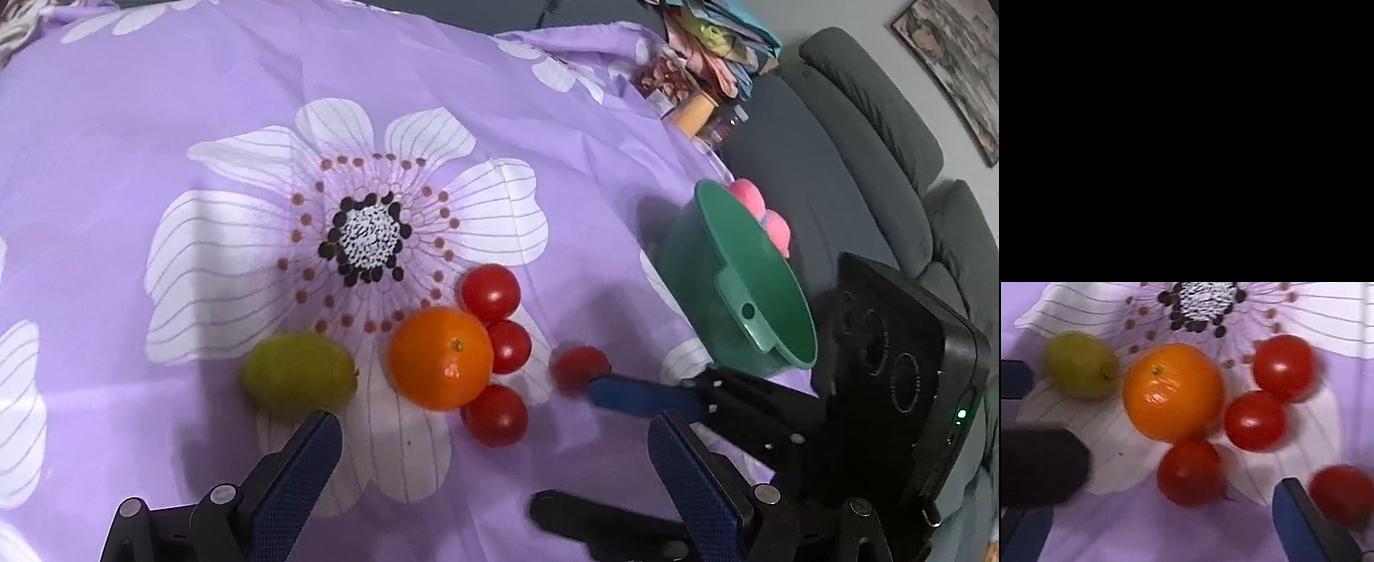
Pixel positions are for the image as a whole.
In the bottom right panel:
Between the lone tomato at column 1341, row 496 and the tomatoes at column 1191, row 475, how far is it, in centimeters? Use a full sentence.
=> A string stretched from the tomatoes at column 1191, row 475 to the lone tomato at column 1341, row 496 would measure 6.0cm.
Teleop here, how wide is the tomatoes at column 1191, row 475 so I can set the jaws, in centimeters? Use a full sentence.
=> The true width of the tomatoes at column 1191, row 475 is 2.9cm.
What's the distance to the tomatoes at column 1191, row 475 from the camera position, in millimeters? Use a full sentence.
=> The tomatoes at column 1191, row 475 is at a depth of 151mm.
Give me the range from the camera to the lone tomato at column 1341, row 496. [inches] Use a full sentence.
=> The lone tomato at column 1341, row 496 has a depth from the camera of 5.0in.
